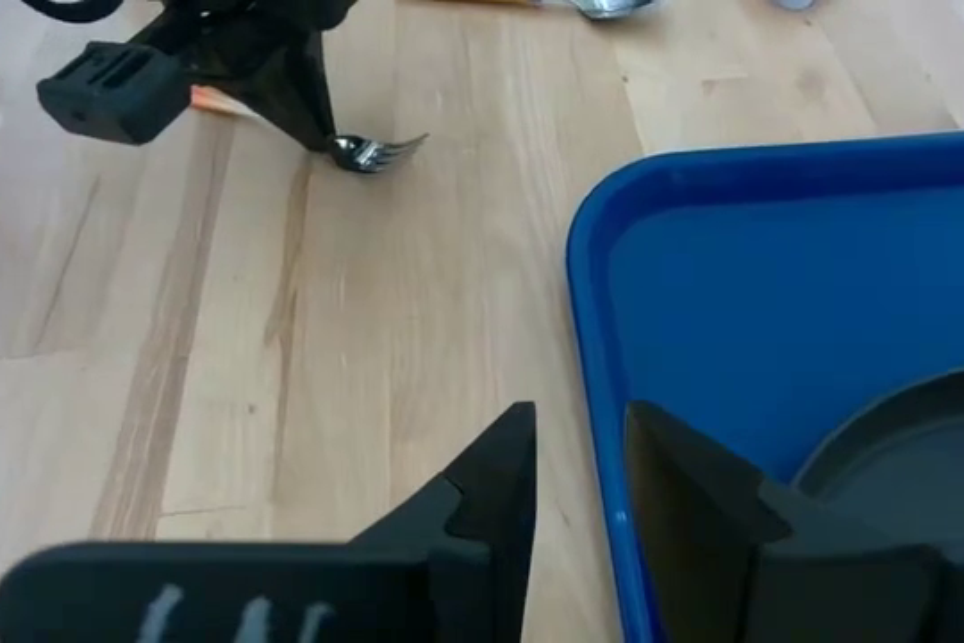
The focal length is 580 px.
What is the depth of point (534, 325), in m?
0.271
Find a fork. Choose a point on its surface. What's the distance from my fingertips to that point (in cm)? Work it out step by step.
Where the fingertips would meet: pixel (577, 422), depth: about 10.9 cm
Fork: pixel (363, 154), depth: about 32.2 cm
Forward = object depth - fingertip depth = 32.2 - 10.9 = 21.3 cm
Right of the fingertips: about -9.9 cm
Down from the fingertips: about -11.3 cm
Straight-line distance = sqrt(forward^2 + right^2 + down^2) = sqrt(21.3^2 + (-9.9)^2 + (-11.3)^2) = 26.1 cm
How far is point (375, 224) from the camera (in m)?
0.300
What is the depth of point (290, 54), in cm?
26.5
